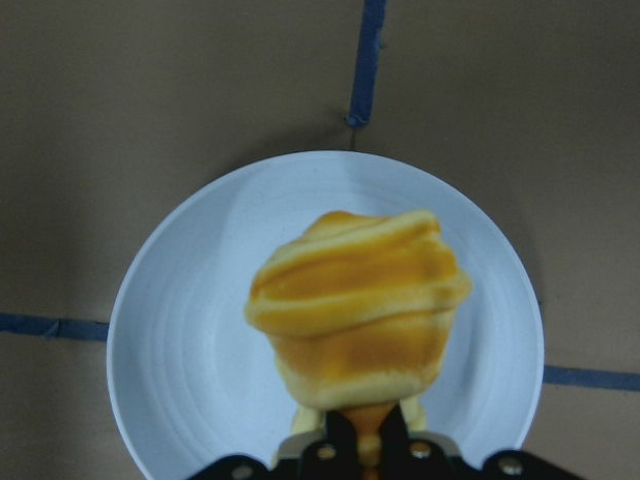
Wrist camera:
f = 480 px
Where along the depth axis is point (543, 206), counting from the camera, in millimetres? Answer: 238 mm
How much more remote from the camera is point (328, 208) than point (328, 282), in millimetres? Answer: 104 mm
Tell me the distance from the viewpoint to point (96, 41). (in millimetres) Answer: 219 mm
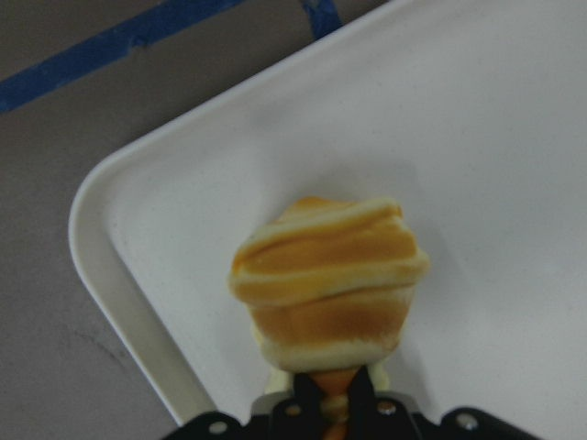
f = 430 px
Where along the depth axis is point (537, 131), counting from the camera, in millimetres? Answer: 147 mm
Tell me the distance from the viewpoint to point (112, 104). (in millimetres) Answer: 148 mm
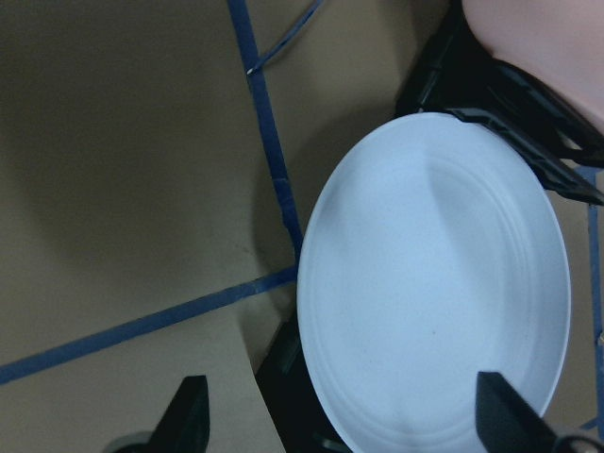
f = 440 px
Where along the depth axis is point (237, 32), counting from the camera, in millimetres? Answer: 237 mm
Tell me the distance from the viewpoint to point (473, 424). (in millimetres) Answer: 261 mm
